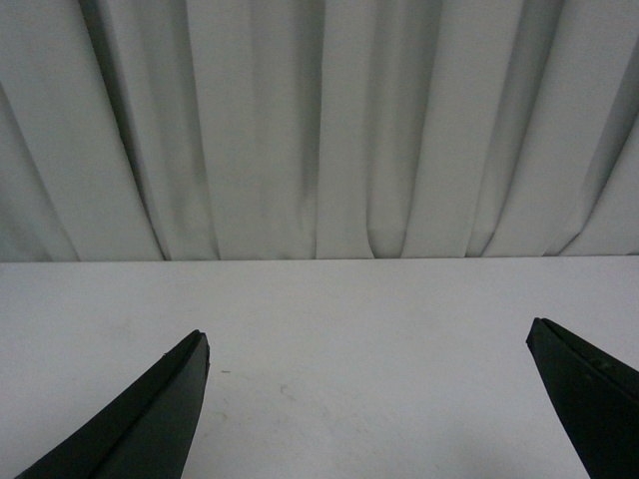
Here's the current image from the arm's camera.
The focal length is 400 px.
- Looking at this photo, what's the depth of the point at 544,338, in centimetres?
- 9.3 cm.
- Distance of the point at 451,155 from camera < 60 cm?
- Yep.
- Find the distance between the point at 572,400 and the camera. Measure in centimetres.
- 8.3 cm.
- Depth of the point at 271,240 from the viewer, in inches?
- 23.2 in.
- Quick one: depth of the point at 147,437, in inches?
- 3.0 in.
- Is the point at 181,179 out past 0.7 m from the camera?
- Nope.
